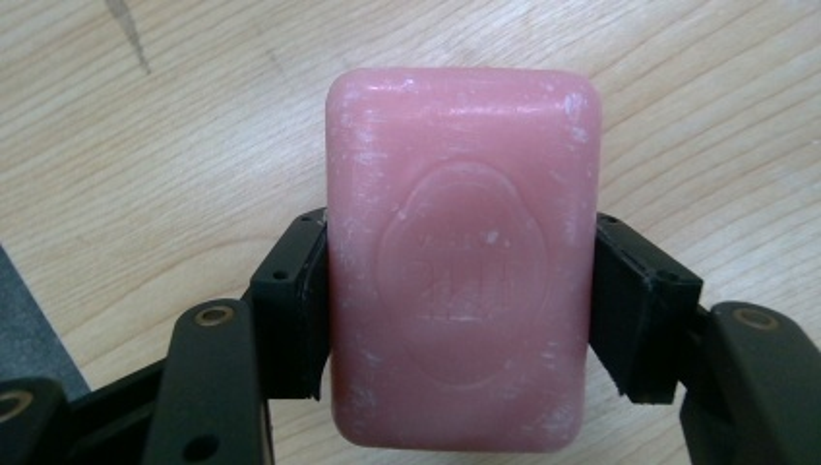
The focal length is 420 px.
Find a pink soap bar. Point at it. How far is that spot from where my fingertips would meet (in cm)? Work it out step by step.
Where the fingertips would meet: at (448, 240), depth ≈ 11.2 cm
Pink soap bar: at (463, 146), depth ≈ 7.3 cm
Ahead = object depth − fingertip depth = 7.3 − 11.2 = -3.9 cm
Right of the fingertips ≈ -0.1 cm
Down from the fingertips ≈ -1.7 cm
Straight-line distance = √(ahead² + right² + down²) = √((-3.9)² + (-0.1)² + (-1.7)²) = 4.3 cm
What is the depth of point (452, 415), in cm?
8.1
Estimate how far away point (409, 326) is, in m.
0.079
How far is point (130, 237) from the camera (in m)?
0.132
